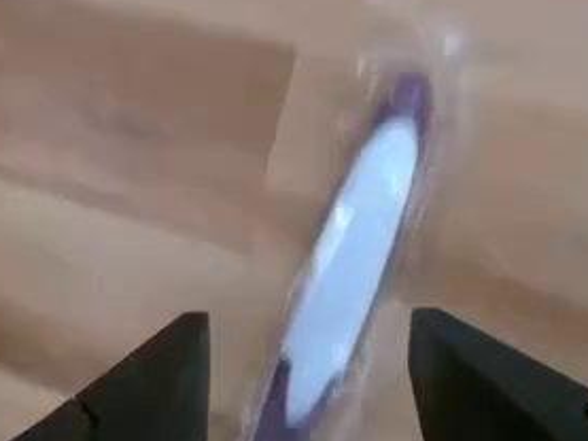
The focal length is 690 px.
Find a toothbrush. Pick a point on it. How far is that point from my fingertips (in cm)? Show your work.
Where the fingertips would meet: pixel (321, 333), depth ~ 10.9 cm
Toothbrush: pixel (357, 238), depth ~ 13.5 cm
Ahead = object depth - fingertip depth = 13.5 - 10.9 = 2.6 cm
Right of the fingertips ~ 1.0 cm
Down from the fingertips ~ -1.4 cm
Distance = sqrt(ahead**2 + right**2 + down**2) = sqrt(2.6**2 + 1.0**2 + (-1.4)**2) = 3.1 cm
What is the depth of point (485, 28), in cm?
12.9
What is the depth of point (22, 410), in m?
0.159
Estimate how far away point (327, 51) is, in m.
0.137
